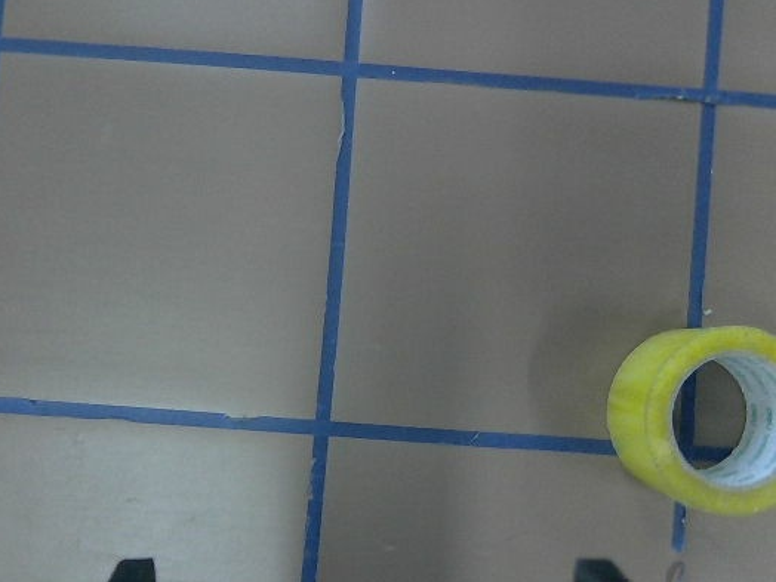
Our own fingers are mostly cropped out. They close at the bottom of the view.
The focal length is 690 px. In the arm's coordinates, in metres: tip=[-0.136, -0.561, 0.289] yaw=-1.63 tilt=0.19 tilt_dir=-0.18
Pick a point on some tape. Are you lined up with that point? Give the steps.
Tape: at (738, 486)
Where the gripper would land: (319, 450)
Error right in the picture ≈ 0.248 m
Error up in the picture ≈ -0.023 m
Picture right, in the arm's axes = (cos(yaw), sin(yaw)) = (cos(-1.63), sin(-1.63)) = (-0.059, -0.998)
Picture up, in the arm's axes = (-sin(yaw), cos(yaw)) = (0.998, -0.059)
Move = error right × picture right + error up × picture up = 0.248 × (-0.059, -0.998) + (-0.023) × (0.998, -0.059) = (-0.038, -0.246) m
New position = tip + move = (-0.136, -0.561) + (-0.038, -0.246) = (-0.174, -0.807) m
Distance to move = √((-0.038)² + (-0.246)²) = 0.249 m
Lined up (within 0.02 m)? 0.249 ≥ 0.02, so no
